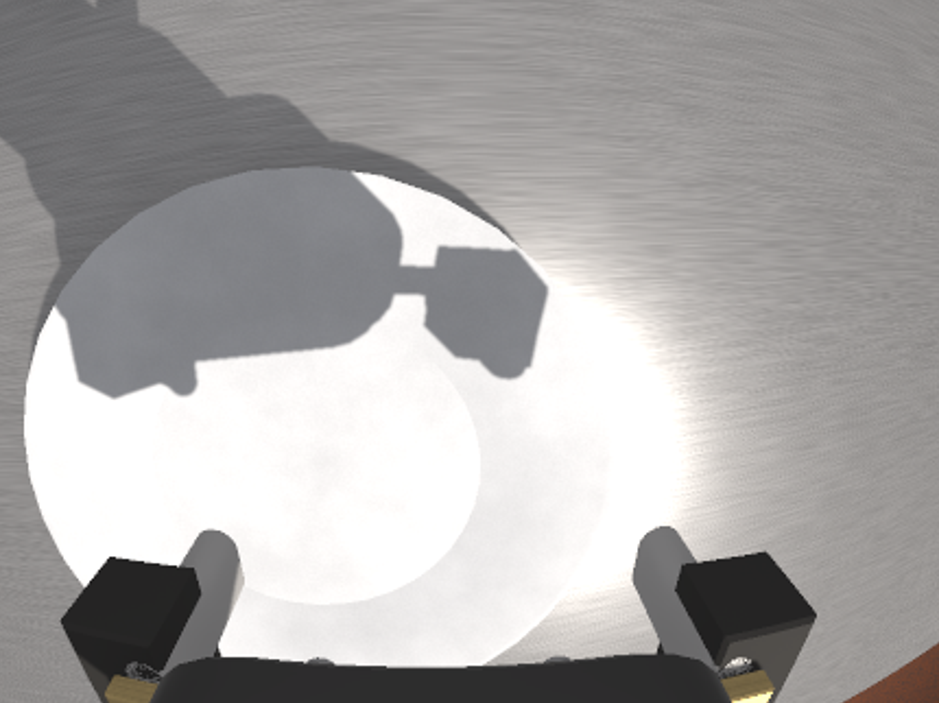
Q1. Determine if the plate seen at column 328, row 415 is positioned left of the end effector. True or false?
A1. true

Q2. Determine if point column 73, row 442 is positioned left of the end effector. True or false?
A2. true

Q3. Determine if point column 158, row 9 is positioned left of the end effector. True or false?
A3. true

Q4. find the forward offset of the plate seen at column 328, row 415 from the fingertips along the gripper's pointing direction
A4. 6.5 centimetres

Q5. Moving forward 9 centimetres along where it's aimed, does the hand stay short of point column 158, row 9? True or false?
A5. false

